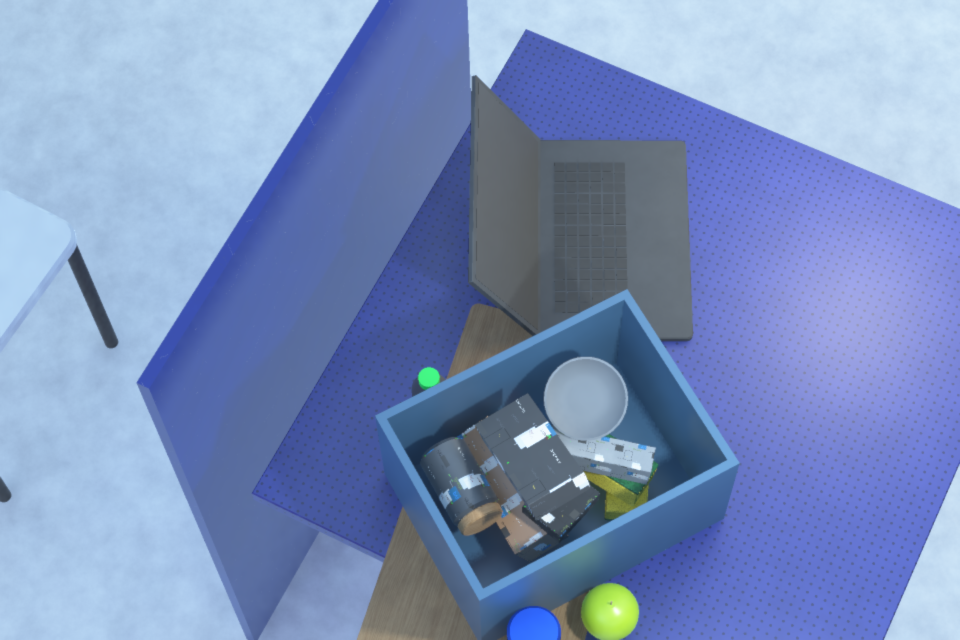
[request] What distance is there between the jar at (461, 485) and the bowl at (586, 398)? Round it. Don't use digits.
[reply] Twenty-two centimetres
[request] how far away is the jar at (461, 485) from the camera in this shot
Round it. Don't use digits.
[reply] Two hundred seventy-four centimetres
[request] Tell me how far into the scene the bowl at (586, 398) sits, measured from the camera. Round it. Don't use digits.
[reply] Two hundred seventy-eight centimetres
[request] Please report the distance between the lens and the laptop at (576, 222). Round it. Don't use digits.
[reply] Three hundred five centimetres
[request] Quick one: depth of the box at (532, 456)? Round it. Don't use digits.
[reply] Two hundred sixty-seven centimetres
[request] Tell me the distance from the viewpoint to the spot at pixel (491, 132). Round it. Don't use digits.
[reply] Two hundred ninety-six centimetres
